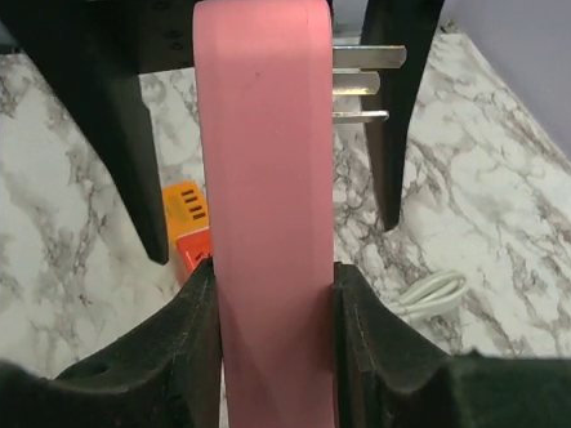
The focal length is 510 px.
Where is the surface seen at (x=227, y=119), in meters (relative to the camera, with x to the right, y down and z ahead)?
(-0.013, -0.021, 0.113)

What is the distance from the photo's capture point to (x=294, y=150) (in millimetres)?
116

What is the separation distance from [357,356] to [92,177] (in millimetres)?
532

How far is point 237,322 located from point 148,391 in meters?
0.06

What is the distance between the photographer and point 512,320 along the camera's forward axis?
52.6 centimetres

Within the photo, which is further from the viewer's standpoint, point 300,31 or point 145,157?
point 145,157

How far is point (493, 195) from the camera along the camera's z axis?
2.063 feet

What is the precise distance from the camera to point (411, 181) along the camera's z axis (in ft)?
2.05

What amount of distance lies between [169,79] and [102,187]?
193mm

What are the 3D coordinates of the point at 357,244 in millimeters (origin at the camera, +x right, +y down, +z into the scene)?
(80, 33, 556)

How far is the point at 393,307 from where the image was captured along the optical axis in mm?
485

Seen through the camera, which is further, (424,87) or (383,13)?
(424,87)

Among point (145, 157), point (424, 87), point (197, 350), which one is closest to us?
point (197, 350)

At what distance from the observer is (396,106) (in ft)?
0.53

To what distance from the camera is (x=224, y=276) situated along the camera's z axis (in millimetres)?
126

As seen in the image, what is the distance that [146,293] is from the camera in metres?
0.49
